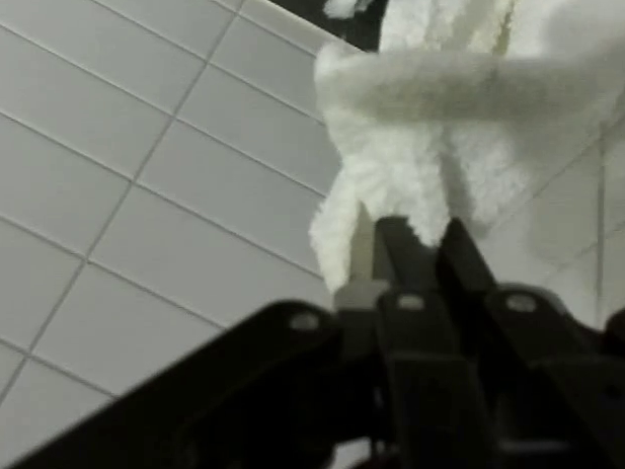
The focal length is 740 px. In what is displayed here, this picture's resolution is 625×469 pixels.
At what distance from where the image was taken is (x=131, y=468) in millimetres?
88

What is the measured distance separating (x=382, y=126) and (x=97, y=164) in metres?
0.398

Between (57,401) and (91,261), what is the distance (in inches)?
3.76

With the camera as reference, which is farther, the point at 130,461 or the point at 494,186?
the point at 494,186

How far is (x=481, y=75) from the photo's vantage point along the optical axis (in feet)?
0.553

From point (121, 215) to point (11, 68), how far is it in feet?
0.474

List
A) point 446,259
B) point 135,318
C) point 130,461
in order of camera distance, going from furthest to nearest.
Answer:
point 135,318 → point 446,259 → point 130,461

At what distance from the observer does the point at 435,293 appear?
0.133m

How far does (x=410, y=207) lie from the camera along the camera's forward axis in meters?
0.167

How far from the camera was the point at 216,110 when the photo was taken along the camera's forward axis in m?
0.599

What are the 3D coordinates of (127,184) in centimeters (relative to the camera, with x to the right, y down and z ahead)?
(-13.4, -3.6, 53.0)

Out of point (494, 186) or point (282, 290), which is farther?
point (282, 290)

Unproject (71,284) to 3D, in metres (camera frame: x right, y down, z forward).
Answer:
(-0.155, 0.032, 0.477)

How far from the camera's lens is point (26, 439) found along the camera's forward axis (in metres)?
0.421

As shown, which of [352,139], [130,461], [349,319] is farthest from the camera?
[352,139]

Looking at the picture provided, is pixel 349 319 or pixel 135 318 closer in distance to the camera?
pixel 349 319

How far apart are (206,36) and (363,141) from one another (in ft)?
1.636

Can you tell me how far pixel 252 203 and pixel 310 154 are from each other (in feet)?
0.258

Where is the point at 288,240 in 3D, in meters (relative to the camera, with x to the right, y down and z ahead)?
(-0.019, 0.004, 0.561)

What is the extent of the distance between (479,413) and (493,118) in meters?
0.098

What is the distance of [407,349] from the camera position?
0.110 meters

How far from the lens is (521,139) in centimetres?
17.9

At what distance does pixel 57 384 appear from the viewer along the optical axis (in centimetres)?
44.2
